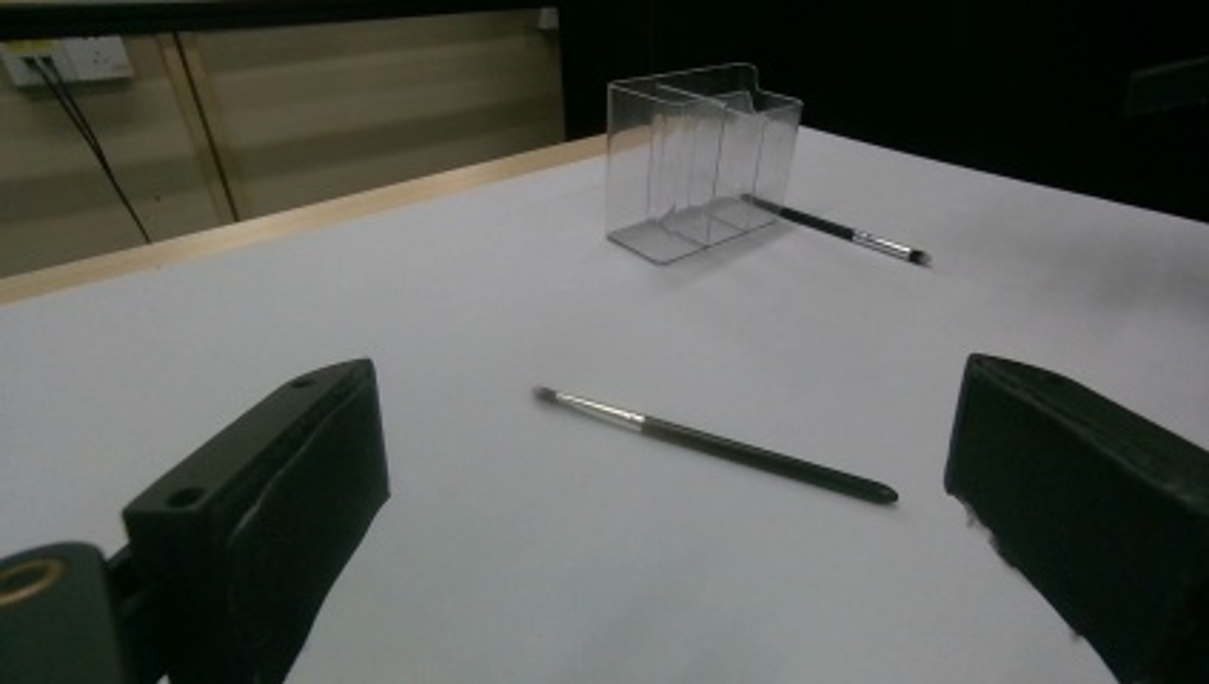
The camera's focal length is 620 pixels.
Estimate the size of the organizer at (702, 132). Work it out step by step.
Physical size: about 12.3 cm
Edge pixels: (700, 250), (705, 70)
Size in the image = sqrt((705 - 700)^2 + (250 - 70)^2) = 180 px
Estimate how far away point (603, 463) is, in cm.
24.9
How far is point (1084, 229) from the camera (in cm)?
46.0
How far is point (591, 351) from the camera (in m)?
0.31
